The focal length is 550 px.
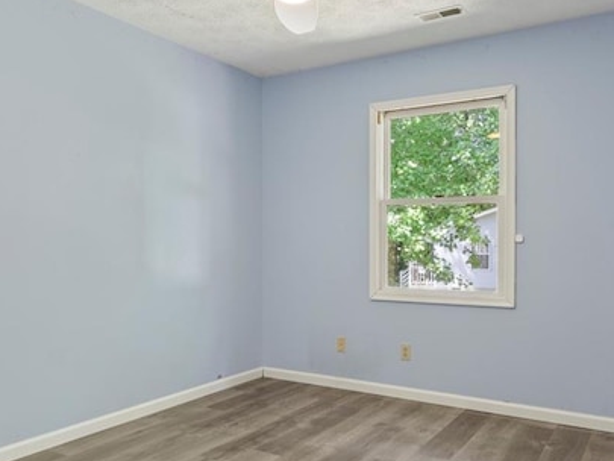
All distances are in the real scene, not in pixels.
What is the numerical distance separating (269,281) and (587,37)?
2988 millimetres

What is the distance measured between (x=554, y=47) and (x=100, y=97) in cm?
286

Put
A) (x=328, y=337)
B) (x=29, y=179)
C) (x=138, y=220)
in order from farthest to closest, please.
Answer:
1. (x=328, y=337)
2. (x=138, y=220)
3. (x=29, y=179)

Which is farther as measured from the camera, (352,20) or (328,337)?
(328,337)

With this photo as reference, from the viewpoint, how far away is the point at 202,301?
4.16 m

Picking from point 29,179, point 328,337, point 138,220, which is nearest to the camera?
point 29,179

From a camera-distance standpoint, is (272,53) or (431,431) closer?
(431,431)

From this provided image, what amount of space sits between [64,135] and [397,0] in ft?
6.78

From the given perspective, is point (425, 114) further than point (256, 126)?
No

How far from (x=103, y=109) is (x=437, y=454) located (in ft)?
9.15

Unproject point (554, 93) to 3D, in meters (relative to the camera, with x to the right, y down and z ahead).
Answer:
(1.58, -0.88, 3.40)

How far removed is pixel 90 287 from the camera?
11.1 feet

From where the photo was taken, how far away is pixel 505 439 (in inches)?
122

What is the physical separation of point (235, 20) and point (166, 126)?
89 centimetres

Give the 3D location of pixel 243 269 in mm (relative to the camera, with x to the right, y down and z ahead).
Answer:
(-513, 314, 4554)

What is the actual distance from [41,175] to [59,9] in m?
0.96

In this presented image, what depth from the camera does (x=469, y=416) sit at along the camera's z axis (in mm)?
3528

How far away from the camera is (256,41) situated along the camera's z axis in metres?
3.87

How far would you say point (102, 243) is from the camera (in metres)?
3.45

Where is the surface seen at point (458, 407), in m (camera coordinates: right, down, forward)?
(1.04, 1.21, 3.71)

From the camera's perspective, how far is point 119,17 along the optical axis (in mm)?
3496

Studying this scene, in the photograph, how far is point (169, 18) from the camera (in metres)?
3.50

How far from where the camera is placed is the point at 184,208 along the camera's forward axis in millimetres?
4029
